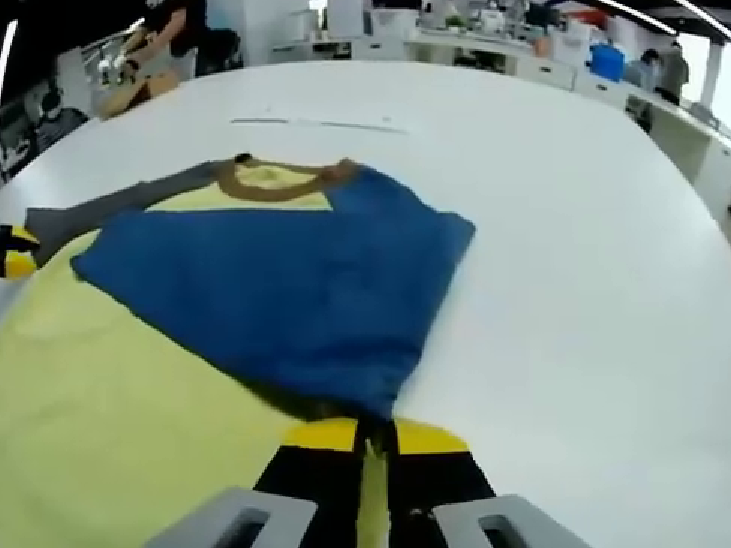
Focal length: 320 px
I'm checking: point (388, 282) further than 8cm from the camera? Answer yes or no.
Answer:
yes
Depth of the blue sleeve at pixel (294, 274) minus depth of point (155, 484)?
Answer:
approximately 7.6cm
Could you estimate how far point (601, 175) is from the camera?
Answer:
approximately 25.0cm
